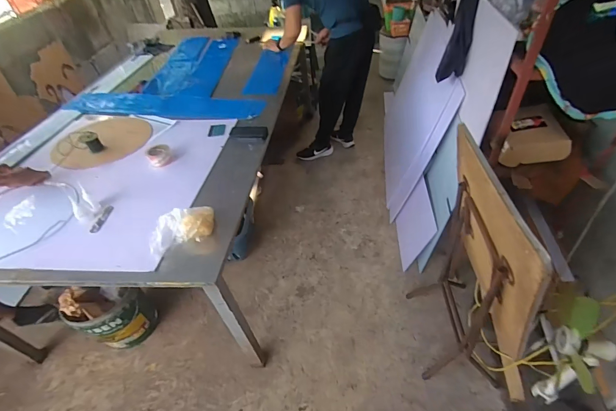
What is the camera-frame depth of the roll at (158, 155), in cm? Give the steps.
Edges: (145, 155), (171, 155)
True span across the view ≈ 10.8 cm
Apparent span = 171 - 145 = 26 px
Focal length ≈ 330 px
Distance = focal length · true span / apparent span = 330 · 10.8 / 26 = 137.1 cm
